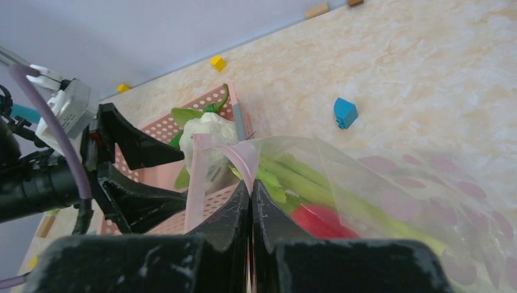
1. How wide does the hand have to open to take the blue block seen at [345, 110]? Tell me briefly.
My estimate is 3.7 centimetres.
2. Tell me how far into the scene the blue block seen at [345, 110] sits, measured from the camera. Tell me briefly.
Its depth is about 39.6 centimetres.
